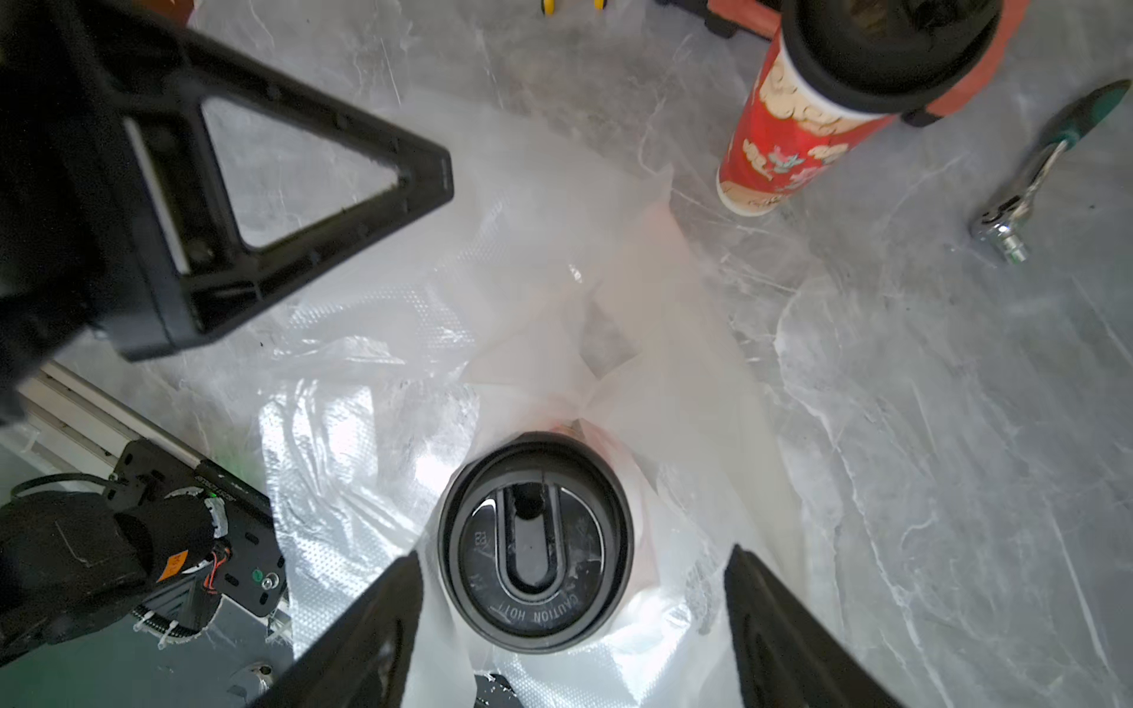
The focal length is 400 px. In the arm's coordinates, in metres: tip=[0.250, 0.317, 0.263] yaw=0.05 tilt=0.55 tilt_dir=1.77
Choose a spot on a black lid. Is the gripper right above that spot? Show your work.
Black lid: pixel (883, 55)
Where the gripper would land: (592, 440)
Gap right in the picture ≈ 0.126 m
Gap up in the picture ≈ 0.173 m
Picture right, in the arm's axes = (cos(yaw), sin(yaw)) = (cos(0.05), sin(0.05)) = (0.999, 0.050)
Picture up, in the arm's axes = (-sin(yaw), cos(yaw)) = (-0.050, 0.999)
Move = gap right × picture right + gap up × picture up = 0.126 × (0.999, 0.050) + 0.173 × (-0.050, 0.999) = (0.117, 0.179) m
Goal = tip + move = (0.250, 0.317) + (0.117, 0.179) = (0.367, 0.496) m
Length of the move = √(0.117² + 0.179²) = 0.214 m
Lined up (within 0.02 m)? 0.214 ≥ 0.02, so no
